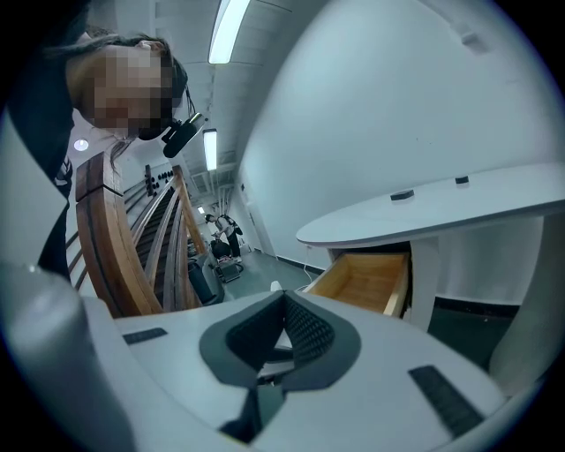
camera proximity the spot at (275, 233) vs the open drawer	The open drawer.
distance from the spot at (223, 299) to the spot at (363, 215)	2.1 m.
measured depth of the spot at (235, 165)	3.1 m.
